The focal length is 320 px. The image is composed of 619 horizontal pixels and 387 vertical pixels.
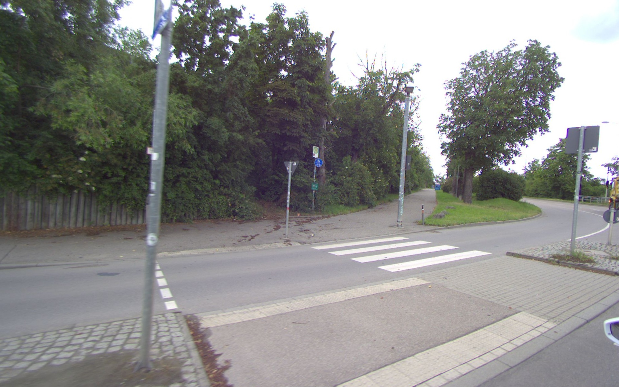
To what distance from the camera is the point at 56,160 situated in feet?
29.3

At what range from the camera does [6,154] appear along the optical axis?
820 cm

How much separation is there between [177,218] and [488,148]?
86.4ft

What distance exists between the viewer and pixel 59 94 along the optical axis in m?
8.35

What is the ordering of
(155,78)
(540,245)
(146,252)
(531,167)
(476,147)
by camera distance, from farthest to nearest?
(531,167) → (476,147) → (540,245) → (146,252) → (155,78)

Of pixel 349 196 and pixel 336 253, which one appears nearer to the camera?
pixel 336 253

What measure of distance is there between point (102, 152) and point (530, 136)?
35.2m

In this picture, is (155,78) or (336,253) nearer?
(155,78)

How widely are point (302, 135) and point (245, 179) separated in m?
5.19

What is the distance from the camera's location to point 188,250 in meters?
8.08

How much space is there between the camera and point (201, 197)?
12.6 m

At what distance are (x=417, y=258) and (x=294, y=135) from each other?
878 cm

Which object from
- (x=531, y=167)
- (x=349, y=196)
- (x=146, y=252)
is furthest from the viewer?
(x=531, y=167)

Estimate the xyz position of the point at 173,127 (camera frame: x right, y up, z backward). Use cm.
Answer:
(-435, 208, -999)

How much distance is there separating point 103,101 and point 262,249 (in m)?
6.26

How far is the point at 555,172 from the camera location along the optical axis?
200 feet

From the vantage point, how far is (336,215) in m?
15.8

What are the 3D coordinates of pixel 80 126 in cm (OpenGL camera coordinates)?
(-690, 198, -946)

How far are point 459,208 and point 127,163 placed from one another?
18.4 metres

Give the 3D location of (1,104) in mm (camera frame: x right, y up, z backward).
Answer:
(-8187, 2308, -8374)

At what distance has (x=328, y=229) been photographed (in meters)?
11.9

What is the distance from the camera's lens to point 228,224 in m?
11.7

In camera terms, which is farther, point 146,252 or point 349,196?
point 349,196
